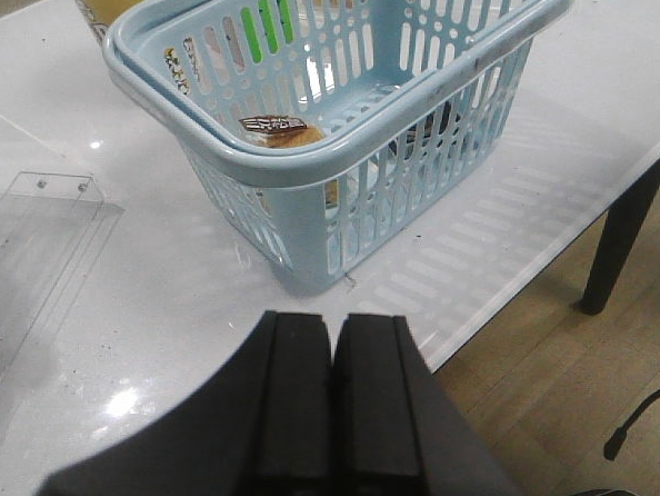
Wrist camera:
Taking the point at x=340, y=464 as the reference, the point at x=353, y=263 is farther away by 38.7 centimeters.
